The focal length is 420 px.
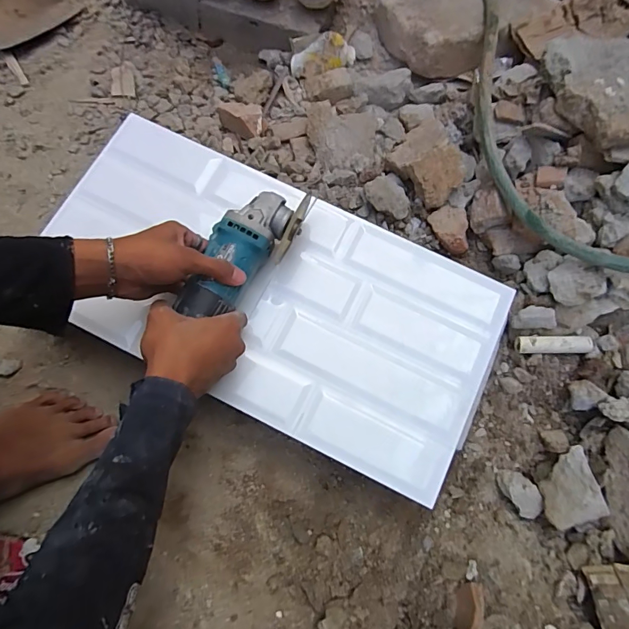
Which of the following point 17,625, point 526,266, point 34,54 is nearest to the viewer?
point 17,625

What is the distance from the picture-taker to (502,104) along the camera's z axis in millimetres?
629

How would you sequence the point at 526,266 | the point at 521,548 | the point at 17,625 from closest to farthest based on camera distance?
the point at 17,625 → the point at 521,548 → the point at 526,266

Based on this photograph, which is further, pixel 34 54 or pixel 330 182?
pixel 34 54

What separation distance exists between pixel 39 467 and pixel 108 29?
29.21 inches

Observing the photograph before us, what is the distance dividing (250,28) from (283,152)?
264 millimetres

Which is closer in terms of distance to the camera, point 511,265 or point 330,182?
point 511,265

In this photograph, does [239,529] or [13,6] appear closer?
[239,529]

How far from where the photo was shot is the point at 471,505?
0.55m

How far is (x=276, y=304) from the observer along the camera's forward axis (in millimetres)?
550

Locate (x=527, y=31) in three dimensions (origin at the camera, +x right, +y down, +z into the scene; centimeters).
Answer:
(34.6, -46.0, 68.3)

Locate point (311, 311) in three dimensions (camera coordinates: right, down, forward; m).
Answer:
(-0.005, -0.005, 0.548)

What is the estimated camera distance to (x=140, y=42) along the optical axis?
2.491 ft

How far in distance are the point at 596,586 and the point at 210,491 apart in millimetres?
467

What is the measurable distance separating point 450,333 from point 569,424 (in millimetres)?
201

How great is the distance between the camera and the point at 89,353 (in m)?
0.60

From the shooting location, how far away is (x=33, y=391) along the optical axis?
1.861ft

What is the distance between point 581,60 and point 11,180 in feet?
2.77

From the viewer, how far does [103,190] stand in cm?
57.7

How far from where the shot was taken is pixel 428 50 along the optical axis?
703 mm

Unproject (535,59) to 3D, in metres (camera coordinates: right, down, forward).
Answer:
(0.351, -0.405, 0.667)

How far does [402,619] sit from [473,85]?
0.78 m

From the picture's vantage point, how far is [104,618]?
0.976 feet
